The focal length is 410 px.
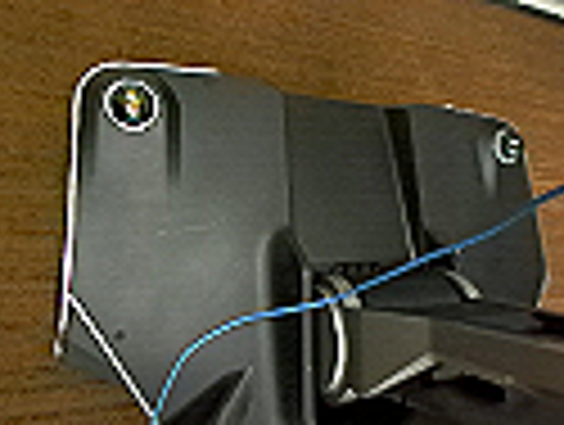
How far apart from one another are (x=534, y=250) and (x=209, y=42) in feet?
1.955

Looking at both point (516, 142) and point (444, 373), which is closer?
point (444, 373)

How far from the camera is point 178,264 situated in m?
0.424

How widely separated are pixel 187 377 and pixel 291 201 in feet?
0.756

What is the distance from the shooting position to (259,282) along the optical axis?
0.439 m

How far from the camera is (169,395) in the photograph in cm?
39.4

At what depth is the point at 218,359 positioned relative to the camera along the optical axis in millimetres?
411

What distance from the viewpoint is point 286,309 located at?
393 mm

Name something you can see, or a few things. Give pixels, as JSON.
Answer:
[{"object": "thin blue cable", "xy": [471, 241]}]

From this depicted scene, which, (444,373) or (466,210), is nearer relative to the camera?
(444,373)

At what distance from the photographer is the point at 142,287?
410mm

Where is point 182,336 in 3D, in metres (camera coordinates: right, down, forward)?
(-0.096, 0.121, 0.407)

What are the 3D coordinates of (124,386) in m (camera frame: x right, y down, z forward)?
(-0.147, 0.163, 0.394)

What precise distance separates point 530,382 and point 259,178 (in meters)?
0.330

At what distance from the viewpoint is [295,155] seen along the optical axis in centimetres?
53.6

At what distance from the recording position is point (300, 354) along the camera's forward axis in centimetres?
40.4

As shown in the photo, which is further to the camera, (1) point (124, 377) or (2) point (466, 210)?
(2) point (466, 210)

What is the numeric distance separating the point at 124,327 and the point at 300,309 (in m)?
0.167
